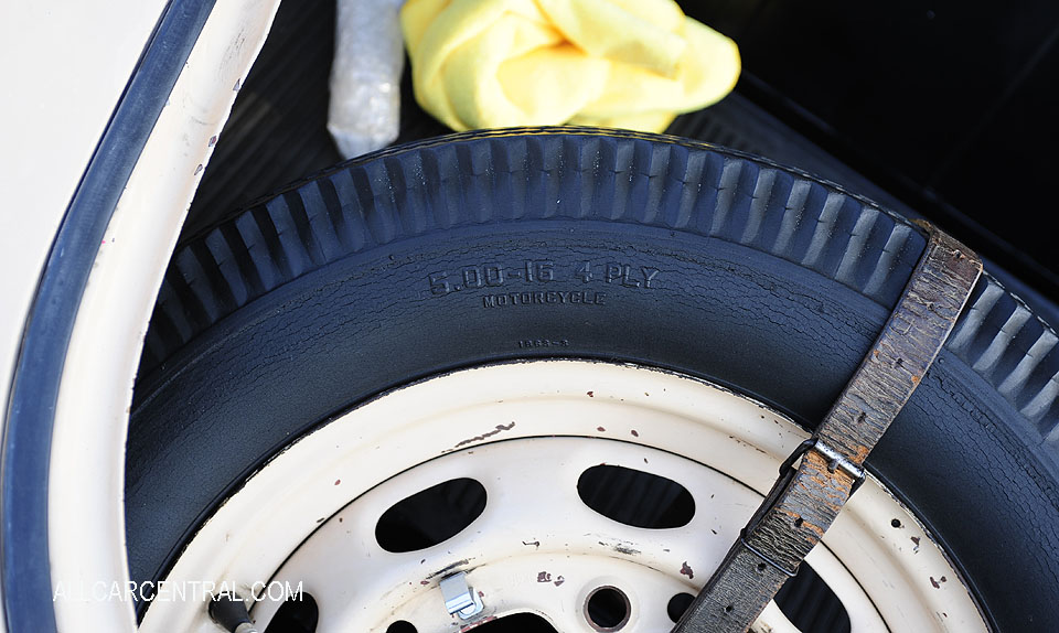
How long is it, the metal strap buckle at <831, 461>? Answer: roughly 0.035 metres
